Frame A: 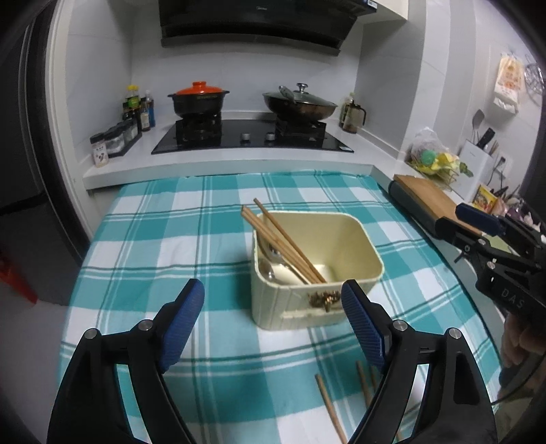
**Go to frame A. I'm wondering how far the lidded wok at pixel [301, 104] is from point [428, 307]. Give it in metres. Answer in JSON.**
{"estimate_m": 0.730}

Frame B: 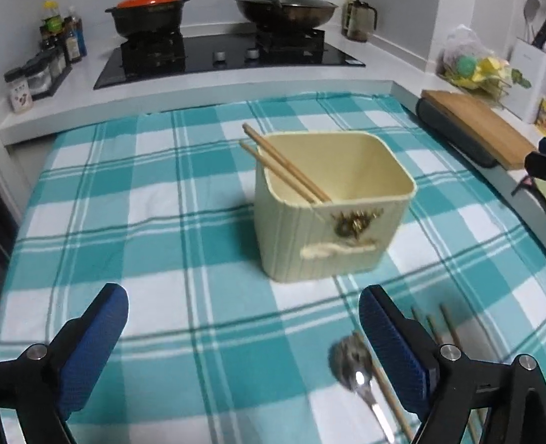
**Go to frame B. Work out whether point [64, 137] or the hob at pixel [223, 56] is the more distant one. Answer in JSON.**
{"estimate": "hob at pixel [223, 56]"}

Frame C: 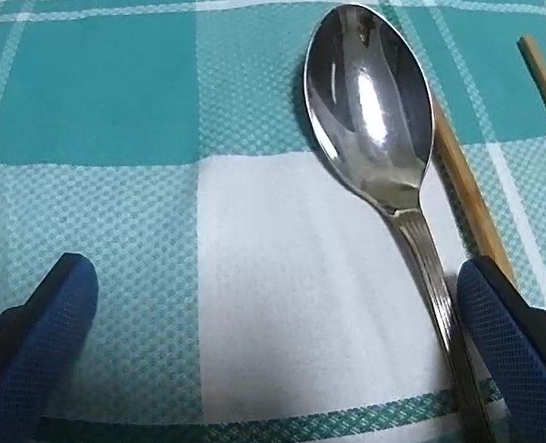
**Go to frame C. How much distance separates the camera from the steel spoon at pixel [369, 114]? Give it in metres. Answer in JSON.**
{"estimate_m": 0.124}

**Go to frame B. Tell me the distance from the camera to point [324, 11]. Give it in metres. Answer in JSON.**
{"estimate_m": 0.729}

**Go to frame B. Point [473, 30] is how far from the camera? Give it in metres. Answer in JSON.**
{"estimate_m": 0.737}

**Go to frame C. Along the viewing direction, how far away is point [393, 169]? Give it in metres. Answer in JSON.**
{"estimate_m": 0.125}

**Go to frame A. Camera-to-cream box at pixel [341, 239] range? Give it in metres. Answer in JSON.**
{"estimate_m": 0.331}

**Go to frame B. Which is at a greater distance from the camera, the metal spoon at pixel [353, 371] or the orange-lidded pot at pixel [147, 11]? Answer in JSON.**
{"estimate": "orange-lidded pot"}

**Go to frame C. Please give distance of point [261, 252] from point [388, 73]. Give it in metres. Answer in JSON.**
{"estimate_m": 0.062}

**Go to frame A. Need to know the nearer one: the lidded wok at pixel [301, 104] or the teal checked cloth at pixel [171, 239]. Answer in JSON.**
{"estimate": "teal checked cloth"}

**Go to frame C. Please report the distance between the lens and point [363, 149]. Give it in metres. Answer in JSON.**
{"estimate_m": 0.123}

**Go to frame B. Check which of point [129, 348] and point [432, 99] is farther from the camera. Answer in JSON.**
{"estimate": "point [432, 99]"}

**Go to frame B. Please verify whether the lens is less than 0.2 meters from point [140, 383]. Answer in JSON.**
{"estimate": false}

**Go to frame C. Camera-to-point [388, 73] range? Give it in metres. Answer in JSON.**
{"estimate_m": 0.127}

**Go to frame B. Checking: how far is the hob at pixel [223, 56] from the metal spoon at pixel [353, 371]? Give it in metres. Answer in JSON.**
{"estimate_m": 0.736}

